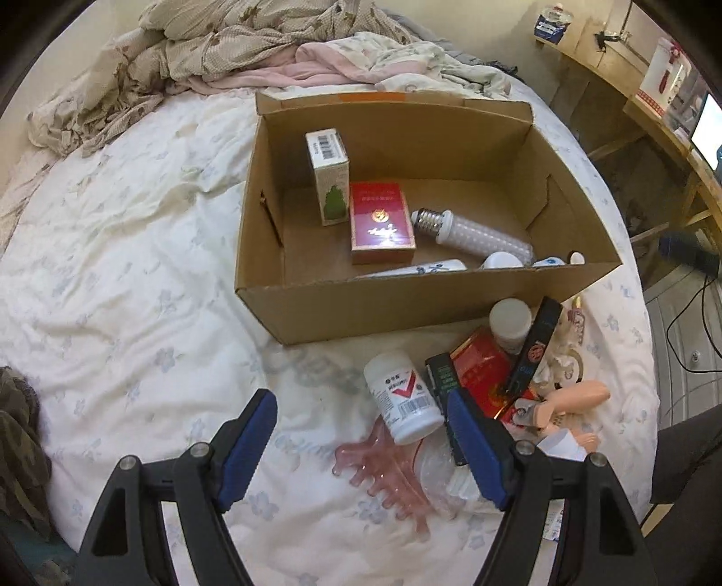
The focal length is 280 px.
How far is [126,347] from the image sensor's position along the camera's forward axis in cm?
19.1

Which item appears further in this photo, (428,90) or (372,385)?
(428,90)

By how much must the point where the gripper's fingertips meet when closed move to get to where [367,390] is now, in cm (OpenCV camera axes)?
(0.4, 2.0, 6.3)

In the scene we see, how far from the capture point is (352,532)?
0.150 m

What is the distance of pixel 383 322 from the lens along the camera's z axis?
18.6cm

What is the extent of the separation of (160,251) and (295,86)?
0.413 meters

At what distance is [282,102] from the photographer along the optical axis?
29.7cm

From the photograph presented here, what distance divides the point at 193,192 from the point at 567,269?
37.6 cm

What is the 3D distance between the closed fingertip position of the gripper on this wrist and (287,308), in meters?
0.057

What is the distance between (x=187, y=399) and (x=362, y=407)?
0.137 metres

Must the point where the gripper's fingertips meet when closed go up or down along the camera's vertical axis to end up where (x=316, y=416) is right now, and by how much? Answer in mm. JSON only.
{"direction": "down", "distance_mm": 37}

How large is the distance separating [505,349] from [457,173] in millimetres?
206

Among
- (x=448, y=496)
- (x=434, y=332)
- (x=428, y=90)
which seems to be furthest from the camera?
(x=428, y=90)

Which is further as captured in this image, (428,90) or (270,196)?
(428,90)

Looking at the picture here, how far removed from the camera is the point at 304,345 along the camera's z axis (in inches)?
8.03

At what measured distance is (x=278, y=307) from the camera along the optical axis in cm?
14.1

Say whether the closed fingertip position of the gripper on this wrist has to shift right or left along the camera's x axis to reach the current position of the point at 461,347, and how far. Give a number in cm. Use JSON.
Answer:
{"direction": "right", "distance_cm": 7.2}

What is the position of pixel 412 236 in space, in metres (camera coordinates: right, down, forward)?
(0.042, -0.066, 0.226)

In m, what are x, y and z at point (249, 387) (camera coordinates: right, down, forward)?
(-0.083, 0.054, 0.188)

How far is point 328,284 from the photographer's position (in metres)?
0.126

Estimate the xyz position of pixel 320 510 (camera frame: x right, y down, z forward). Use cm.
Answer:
(-2.9, 13.5, 15.6)

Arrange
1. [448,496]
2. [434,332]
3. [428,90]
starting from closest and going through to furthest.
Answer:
1. [448,496]
2. [434,332]
3. [428,90]

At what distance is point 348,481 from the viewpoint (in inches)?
6.55

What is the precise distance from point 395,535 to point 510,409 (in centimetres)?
12.5

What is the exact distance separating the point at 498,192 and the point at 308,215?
223mm

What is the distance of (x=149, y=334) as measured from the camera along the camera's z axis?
0.652 ft

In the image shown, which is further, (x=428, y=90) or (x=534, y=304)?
(x=428, y=90)
